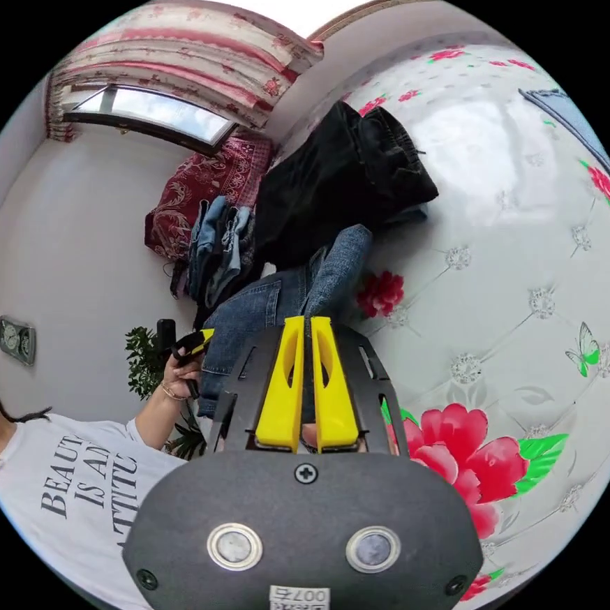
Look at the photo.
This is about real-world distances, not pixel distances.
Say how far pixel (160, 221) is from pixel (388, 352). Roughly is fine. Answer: 131 cm
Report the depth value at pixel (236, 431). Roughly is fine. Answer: 6 cm
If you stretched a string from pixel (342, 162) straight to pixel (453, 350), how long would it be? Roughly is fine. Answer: 26 cm
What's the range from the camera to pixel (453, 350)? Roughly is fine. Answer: 18 cm
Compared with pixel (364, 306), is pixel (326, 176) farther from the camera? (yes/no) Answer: no
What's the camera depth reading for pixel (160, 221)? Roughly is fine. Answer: 92 cm
